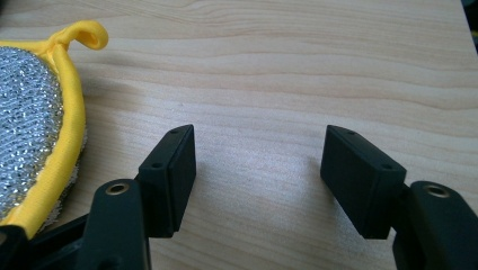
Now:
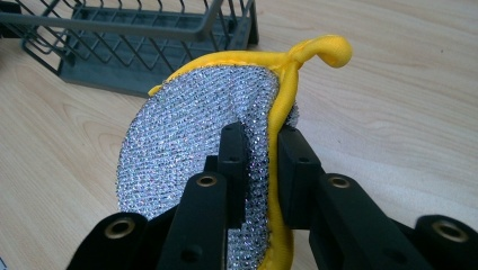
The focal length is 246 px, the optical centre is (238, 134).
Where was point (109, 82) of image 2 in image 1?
out of view
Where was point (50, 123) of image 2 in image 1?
out of view
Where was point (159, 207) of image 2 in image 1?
out of view
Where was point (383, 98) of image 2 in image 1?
out of view
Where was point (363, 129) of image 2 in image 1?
[182, 13]
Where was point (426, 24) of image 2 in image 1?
out of view
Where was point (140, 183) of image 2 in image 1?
out of view
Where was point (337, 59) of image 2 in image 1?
moved
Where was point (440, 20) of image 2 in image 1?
out of view
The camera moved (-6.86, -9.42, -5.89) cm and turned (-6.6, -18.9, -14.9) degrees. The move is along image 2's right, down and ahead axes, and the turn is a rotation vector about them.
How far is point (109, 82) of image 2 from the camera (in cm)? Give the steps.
In image 1: out of view, so can't triangulate
Depth: about 27.0 cm
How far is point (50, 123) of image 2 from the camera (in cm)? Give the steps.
In image 1: out of view, so can't triangulate
Depth: about 28.4 cm
